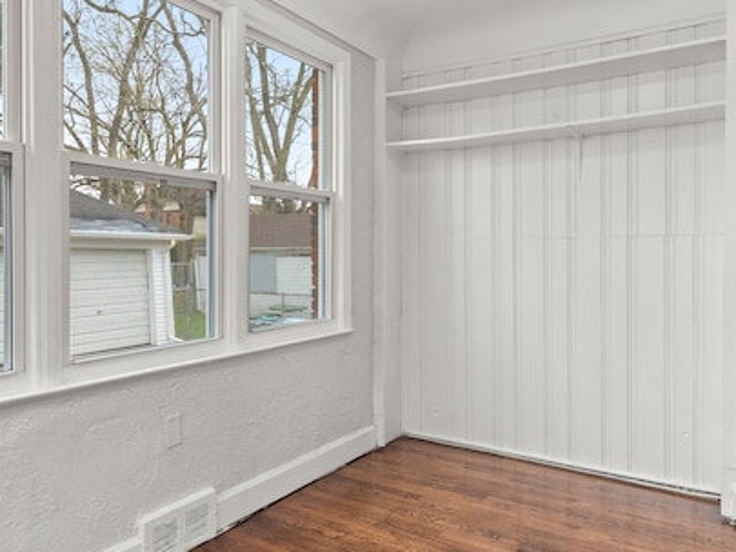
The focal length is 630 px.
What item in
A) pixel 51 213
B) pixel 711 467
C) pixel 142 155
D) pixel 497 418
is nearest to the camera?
pixel 51 213

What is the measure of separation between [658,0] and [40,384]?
3248 mm

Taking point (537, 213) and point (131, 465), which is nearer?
point (131, 465)

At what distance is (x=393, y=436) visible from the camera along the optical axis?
3937 mm

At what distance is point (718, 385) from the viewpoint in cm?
310

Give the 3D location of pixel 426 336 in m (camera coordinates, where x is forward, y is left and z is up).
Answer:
(3.92, -0.36, -0.38)

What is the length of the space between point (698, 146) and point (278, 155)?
2070 millimetres

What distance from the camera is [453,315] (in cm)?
382

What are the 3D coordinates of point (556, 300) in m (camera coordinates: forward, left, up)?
(3.51, -1.05, -0.14)

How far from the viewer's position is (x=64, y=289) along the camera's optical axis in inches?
81.8

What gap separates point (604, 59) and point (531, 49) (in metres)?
0.51

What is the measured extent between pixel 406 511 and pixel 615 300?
61.0 inches

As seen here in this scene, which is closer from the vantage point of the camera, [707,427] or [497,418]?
[707,427]

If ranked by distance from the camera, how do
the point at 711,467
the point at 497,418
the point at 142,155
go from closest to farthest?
the point at 142,155 → the point at 711,467 → the point at 497,418

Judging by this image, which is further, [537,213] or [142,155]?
[537,213]

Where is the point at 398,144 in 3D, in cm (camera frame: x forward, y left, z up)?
(370, -18, 78)

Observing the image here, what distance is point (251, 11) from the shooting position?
2830 millimetres

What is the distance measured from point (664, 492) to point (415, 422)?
145cm

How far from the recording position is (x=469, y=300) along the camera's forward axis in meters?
3.76

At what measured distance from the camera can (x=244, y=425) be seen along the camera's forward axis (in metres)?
2.82

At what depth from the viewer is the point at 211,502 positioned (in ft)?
8.54

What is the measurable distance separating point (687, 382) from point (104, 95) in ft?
9.74

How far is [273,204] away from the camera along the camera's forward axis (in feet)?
10.2
